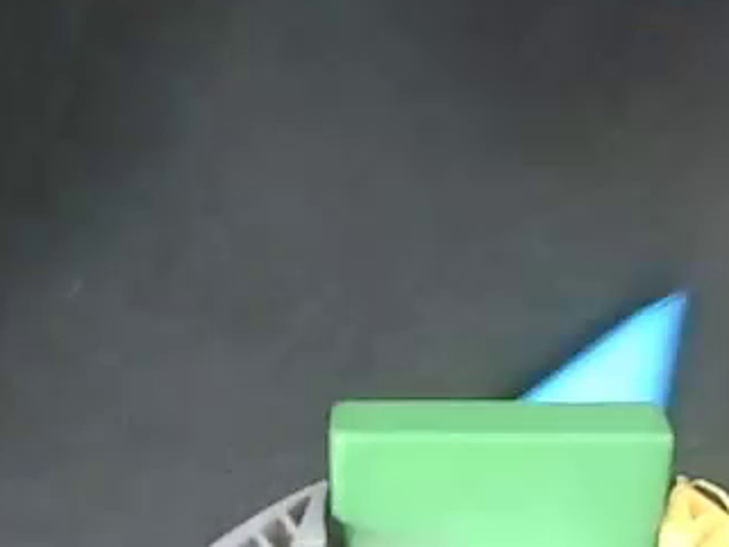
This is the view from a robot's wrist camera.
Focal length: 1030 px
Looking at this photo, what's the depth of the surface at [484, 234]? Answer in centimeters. It's 19.4 centimeters away.
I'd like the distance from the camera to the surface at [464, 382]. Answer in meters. The camera is 0.201 meters from the surface at [464, 382].
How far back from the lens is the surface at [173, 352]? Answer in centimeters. The surface at [173, 352] sits about 21.4 centimeters away.
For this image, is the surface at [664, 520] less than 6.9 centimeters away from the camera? no
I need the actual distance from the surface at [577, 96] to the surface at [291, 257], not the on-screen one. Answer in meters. Estimated: 0.062 meters.
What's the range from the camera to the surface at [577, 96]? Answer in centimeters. It's roughly 18.5 centimeters from the lens.
